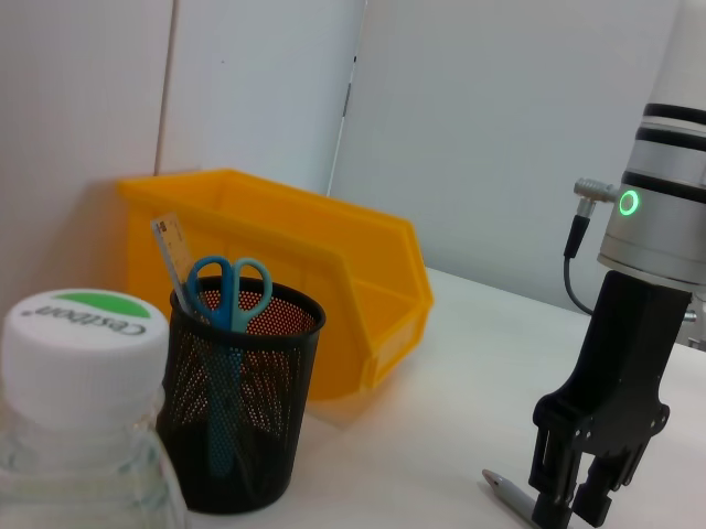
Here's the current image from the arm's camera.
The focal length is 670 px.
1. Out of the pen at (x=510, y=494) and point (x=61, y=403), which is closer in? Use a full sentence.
Depth-wise, of the pen at (x=510, y=494) and point (x=61, y=403), the nearer is point (x=61, y=403).
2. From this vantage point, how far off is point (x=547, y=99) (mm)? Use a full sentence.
Point (x=547, y=99) is at a depth of 825mm.
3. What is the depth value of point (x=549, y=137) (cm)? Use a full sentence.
Point (x=549, y=137) is at a depth of 83.4cm.
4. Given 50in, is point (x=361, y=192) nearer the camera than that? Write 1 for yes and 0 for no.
1
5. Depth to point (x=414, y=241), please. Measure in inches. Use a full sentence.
Point (x=414, y=241) sits 22.0in from the camera.
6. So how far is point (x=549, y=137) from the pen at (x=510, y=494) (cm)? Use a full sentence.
As the crow flies, point (x=549, y=137) to the pen at (x=510, y=494) is 54.1cm.
